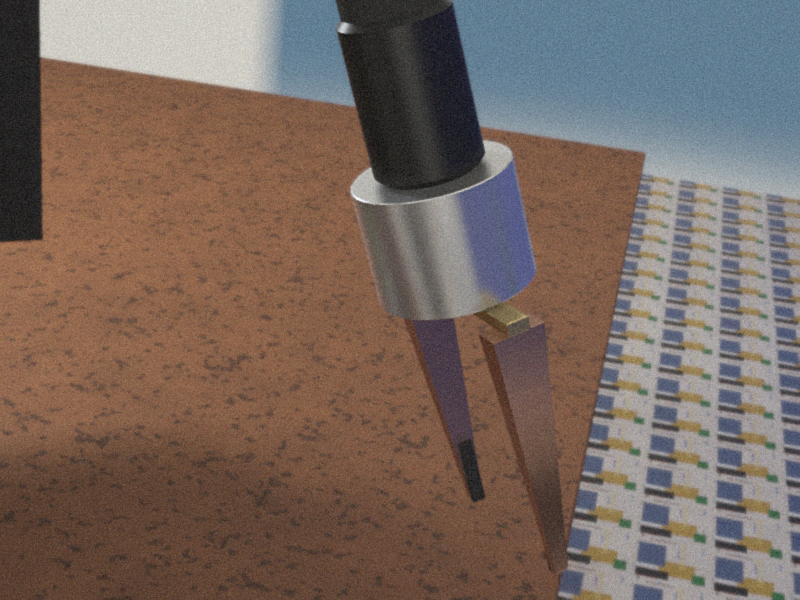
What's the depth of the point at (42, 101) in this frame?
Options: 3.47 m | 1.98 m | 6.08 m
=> 1.98 m
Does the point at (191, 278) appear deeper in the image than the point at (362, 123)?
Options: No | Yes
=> Yes
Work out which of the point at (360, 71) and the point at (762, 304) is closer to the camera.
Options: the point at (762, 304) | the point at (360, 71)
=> the point at (360, 71)
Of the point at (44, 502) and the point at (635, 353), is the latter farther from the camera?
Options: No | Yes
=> Yes
